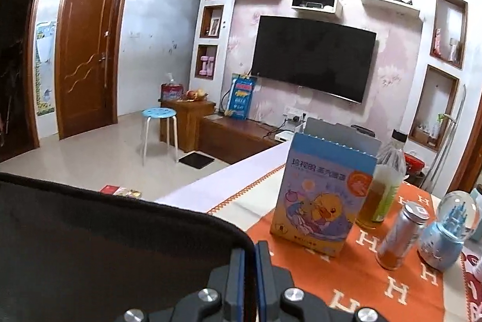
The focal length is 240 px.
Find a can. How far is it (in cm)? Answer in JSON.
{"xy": [402, 233], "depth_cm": 31.2}
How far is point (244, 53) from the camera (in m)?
2.166
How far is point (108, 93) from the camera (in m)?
2.733
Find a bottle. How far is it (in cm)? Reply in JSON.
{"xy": [384, 186], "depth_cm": 38.8}
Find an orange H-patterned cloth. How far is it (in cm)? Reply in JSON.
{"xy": [373, 292], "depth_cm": 29.8}
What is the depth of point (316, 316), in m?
0.065
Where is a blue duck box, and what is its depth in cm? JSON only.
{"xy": [320, 196], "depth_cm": 32.6}
